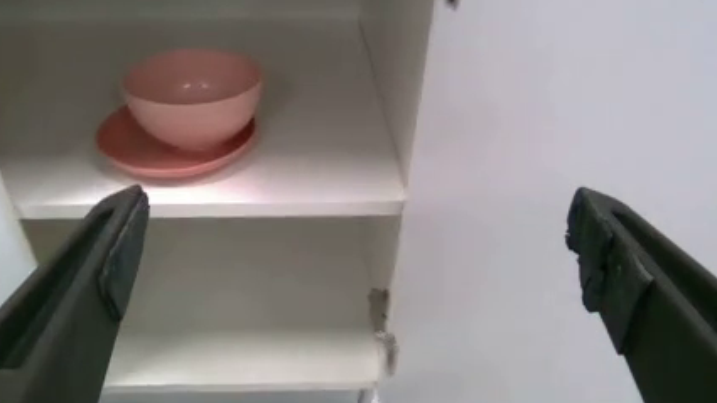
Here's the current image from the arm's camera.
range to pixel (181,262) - 79.7 centimeters
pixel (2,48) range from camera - 70.7 centimeters
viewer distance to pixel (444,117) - 44.1 centimeters
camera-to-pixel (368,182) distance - 54.2 centimeters
